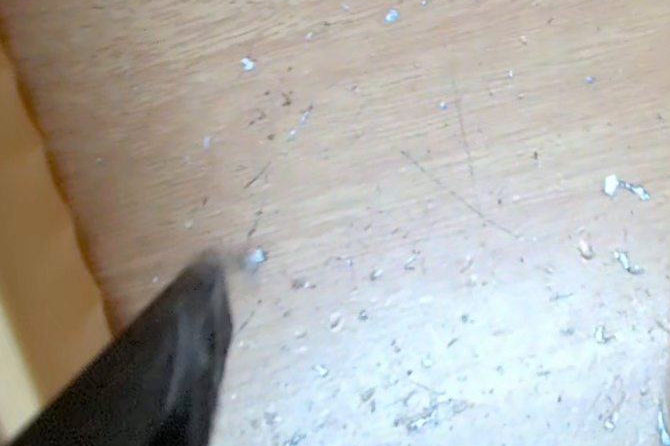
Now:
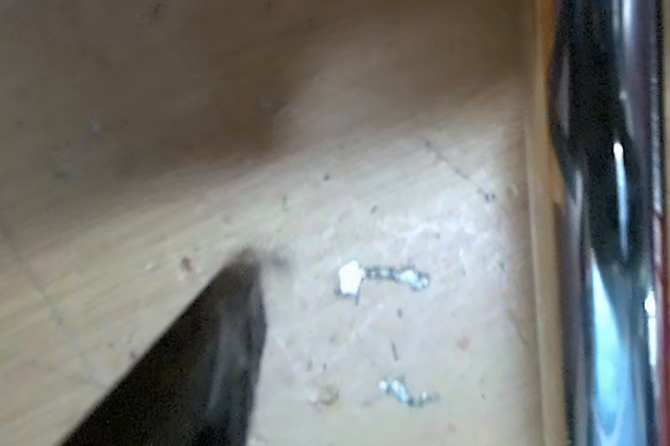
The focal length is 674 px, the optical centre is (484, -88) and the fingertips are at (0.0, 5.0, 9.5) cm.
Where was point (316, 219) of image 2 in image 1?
[599, 146]
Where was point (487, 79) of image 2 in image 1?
out of view
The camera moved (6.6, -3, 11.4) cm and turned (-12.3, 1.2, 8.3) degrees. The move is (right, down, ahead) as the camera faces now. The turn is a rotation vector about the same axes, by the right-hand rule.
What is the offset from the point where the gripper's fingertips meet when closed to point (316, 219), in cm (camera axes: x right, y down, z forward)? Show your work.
In image 1: (599, 146)
Lens distortion: small
Corrected for the turn = (599, 146) rotated by (12.3, -1.2, -8.3) degrees = (600, -24)
Parallax in x = 600 − 316 = 284 px
Pixels from centre = 600 − 484 = 116 px
Depth = (focal length × move right − pixels from centre × move ahead) / parallax = (674 × 6.6 − 116 × 11.4) / 284 = (4448.4 − 1322.4) / 284 = 3126 / 284 = 11.0 cm
Right of the camera ≈ -2.8 cm
Down from the camera ≈ 4.7 cm
Offset = (right, down, depth) − fingertips = (-2.8, 4.7, 11.0) − (0.0, 5.0, 9.5) = (-2.8, -0.3, 1.5) cm
Is that point where the fingertips would close? maybe
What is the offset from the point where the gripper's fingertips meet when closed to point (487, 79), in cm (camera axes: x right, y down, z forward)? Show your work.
In image 1: out of view, so can't triangulate
Estimated depth ≈ 11.2 cm
Right of the camera ≈ 0.0 cm
Down from the camera ≈ 2.6 cm
Offset = (right, down, depth) − fingertips = (0.0, 2.6, 11.2) − (0.0, 5.0, 9.5) = (0.0, -2.4, 1.7) cm
Is that point where the fingertips would close? no
